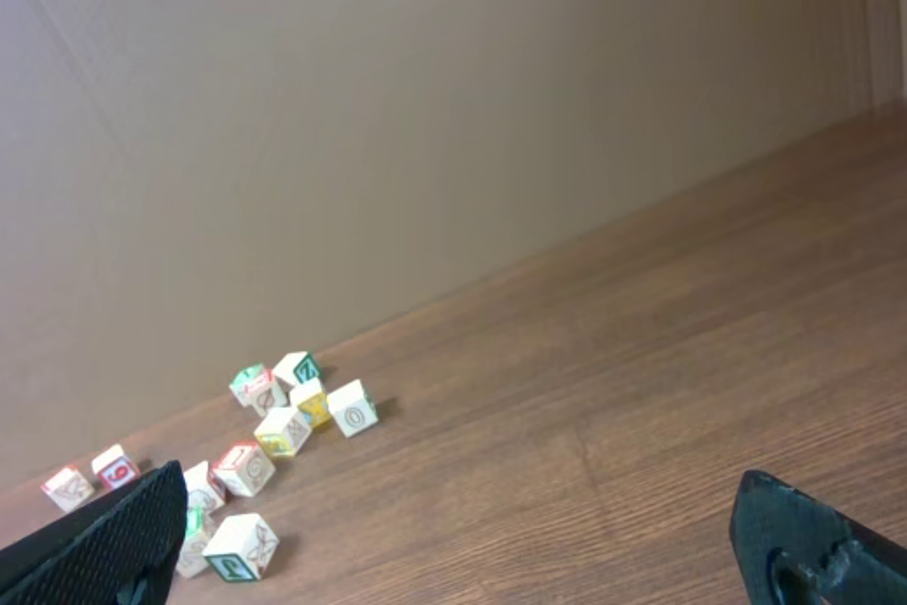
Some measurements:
In the frame, is the white cube at x=242, y=546 left or right of the gripper jaws?
(a) right
(b) left
Answer:
(b) left
if the gripper shifts left, is it moving away from the yellow-faced cube at x=308, y=396?
(a) No
(b) Yes
Answer:
(a) No
In the image, should the yellow-faced cube at x=308, y=396 move up or down to reach the white cube at x=242, y=546?
(a) down
(b) up
Answer:
(a) down
Express, in the camera's frame, the shift needed to bring the yellow-faced cube at x=308, y=396 to the location of the pale cube at x=245, y=467: left/right, up/down, forward/back.
(a) right 1.5 inches; up 1.9 inches; back 1.9 inches
(b) left 1.5 inches; down 1.9 inches; back 1.9 inches
(c) left 1.5 inches; up 1.9 inches; back 1.9 inches
(d) right 1.5 inches; down 1.9 inches; back 1.9 inches
Answer:
(b) left 1.5 inches; down 1.9 inches; back 1.9 inches
